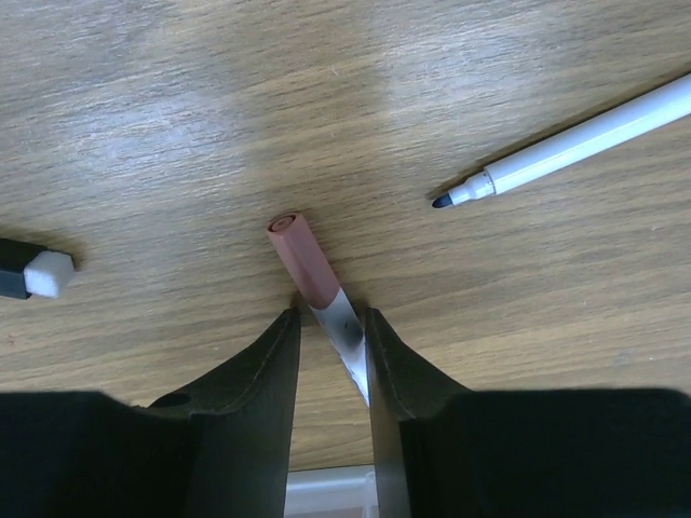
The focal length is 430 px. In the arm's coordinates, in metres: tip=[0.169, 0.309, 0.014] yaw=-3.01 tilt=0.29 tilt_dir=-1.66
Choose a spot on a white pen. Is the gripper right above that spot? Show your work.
White pen: at (663, 105)
Going straight down, the gripper lands at: (331, 317)
Offset right in the image ~ 0.090 m
Offset up in the image ~ 0.071 m
Image right, in the arm's axes = (cos(yaw), sin(yaw)) = (cos(-3.01), sin(-3.01)) = (-0.991, -0.131)
Image up, in the arm's axes = (-sin(yaw), cos(yaw)) = (0.131, -0.991)
Move = offset right * image right + offset up * image up = 0.090 * (-0.991, -0.131) + 0.071 * (0.131, -0.991) = (-0.080, -0.082) m
Target = tip + move = (0.169, 0.309) + (-0.080, -0.082) = (0.089, 0.227) m
Distance to move = sqrt((-0.080)**2 + (-0.082)**2) = 0.115 m
Lined up (within 0.02 m)? 0.115 >= 0.02, so no
